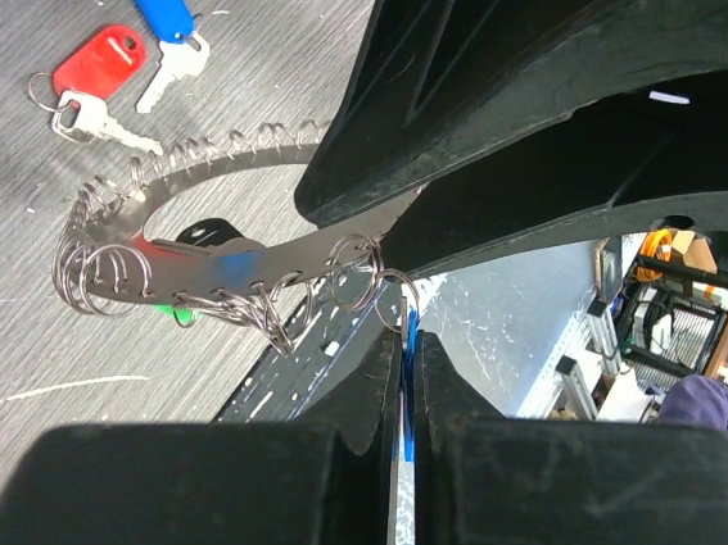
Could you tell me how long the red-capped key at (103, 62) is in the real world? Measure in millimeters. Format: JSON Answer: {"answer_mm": 42}
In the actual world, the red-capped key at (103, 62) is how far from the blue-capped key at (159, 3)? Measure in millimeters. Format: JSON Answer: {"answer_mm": 42}
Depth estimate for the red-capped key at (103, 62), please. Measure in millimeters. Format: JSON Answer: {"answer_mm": 242}
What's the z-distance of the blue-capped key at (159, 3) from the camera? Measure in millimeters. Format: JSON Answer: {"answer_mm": 251}
